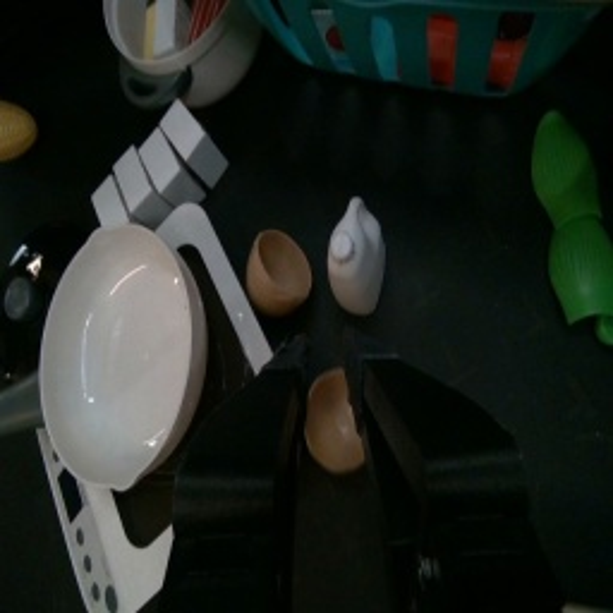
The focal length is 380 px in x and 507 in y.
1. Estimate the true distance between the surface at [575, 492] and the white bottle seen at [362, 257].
~15.7 cm
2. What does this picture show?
A black gripper reaches toward a brown eggshell-like piece on a dark surface, surrounded by a white pan on a toy-like stove, a small white bottle, a green object, a pot and a teal basket.
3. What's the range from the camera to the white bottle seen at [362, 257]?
~21.0 cm
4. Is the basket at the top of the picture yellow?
No, it is teal.
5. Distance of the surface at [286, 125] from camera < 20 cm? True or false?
False
